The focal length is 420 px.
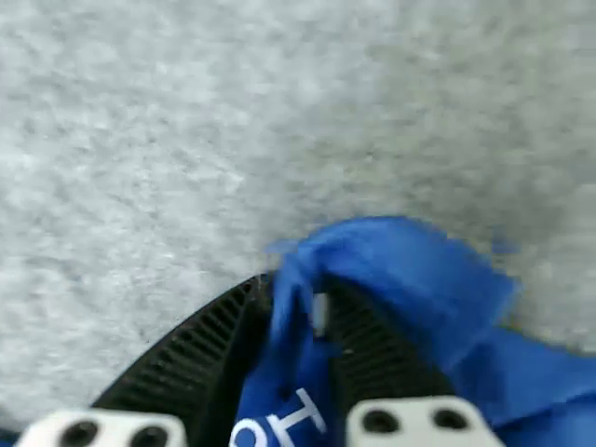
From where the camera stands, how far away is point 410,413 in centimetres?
7.5

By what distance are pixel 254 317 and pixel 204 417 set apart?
40 mm

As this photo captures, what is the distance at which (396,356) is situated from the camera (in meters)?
0.094

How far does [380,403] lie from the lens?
7.7 centimetres

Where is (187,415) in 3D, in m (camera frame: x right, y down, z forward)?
(-0.019, 0.037, 0.080)

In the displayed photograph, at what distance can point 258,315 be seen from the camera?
120 mm

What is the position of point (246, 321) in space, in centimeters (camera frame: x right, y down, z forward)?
(-1.1, 2.7, 11.3)

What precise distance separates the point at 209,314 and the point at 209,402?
28mm

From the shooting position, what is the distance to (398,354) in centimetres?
9.5

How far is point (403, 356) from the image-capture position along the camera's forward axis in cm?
9.4

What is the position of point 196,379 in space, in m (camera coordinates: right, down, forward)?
(-0.019, 0.034, 0.089)

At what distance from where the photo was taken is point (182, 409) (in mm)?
82

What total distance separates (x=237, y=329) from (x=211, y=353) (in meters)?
0.010

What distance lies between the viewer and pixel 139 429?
0.239 ft

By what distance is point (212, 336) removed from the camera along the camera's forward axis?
0.330ft
